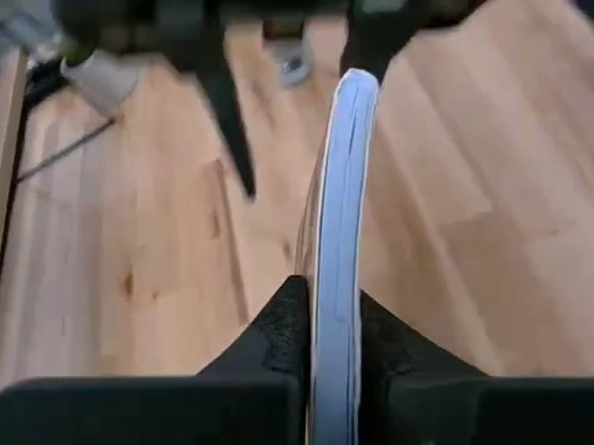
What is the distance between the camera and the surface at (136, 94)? About 58.2cm
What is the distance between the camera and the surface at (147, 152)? About 51.5cm
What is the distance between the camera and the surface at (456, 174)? About 34.0cm
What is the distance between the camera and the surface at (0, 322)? About 49.2cm
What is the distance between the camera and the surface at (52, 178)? About 57.9cm
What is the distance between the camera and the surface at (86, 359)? About 41.2cm
